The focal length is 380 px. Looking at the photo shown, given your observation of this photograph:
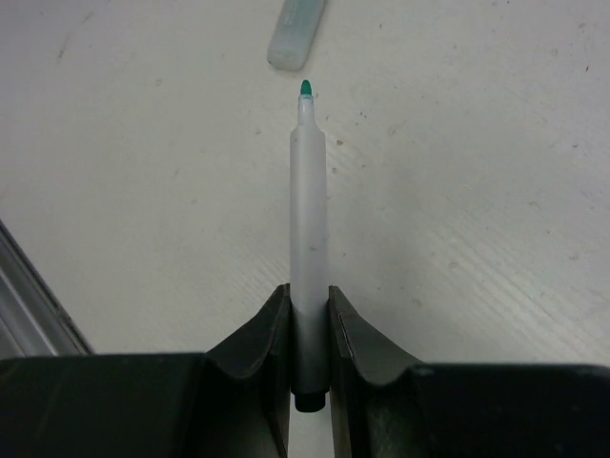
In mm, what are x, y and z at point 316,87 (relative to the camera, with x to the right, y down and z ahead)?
(2, -86, 217)

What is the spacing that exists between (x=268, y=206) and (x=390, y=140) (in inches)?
2.97

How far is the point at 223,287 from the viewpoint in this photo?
208 mm

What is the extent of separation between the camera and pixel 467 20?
0.202 m

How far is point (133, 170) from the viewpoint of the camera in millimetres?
240

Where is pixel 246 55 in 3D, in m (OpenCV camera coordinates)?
(-0.042, -0.112, 0.234)

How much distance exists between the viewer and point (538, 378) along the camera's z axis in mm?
33

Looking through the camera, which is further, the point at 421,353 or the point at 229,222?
the point at 229,222

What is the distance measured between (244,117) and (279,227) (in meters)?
0.073

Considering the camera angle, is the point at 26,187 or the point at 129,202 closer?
the point at 129,202

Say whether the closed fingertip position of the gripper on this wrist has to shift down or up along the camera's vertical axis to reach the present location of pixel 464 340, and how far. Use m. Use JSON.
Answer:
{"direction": "down", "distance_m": 0.031}

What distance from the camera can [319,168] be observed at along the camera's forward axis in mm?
131

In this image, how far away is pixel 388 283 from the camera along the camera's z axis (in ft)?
0.610

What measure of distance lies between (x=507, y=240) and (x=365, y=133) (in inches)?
3.56

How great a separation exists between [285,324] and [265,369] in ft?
0.113

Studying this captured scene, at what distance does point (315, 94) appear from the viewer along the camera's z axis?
216mm

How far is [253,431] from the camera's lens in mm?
56

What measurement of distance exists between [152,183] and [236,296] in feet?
0.303

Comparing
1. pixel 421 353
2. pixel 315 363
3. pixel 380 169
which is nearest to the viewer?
pixel 315 363

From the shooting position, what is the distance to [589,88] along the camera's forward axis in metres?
0.180

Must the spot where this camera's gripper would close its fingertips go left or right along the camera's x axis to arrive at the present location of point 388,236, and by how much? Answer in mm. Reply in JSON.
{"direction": "right", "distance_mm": 40}

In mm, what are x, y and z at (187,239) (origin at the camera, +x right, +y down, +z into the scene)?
(-74, 2, 220)

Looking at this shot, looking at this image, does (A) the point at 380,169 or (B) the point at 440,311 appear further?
(A) the point at 380,169

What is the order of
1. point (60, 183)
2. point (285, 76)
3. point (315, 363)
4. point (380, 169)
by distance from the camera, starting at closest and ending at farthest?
point (315, 363) → point (380, 169) → point (285, 76) → point (60, 183)

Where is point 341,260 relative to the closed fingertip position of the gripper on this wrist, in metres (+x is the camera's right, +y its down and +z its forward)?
(0.016, -0.005, 0.045)

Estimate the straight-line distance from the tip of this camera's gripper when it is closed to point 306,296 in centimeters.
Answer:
2.9

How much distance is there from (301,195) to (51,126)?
0.240 meters
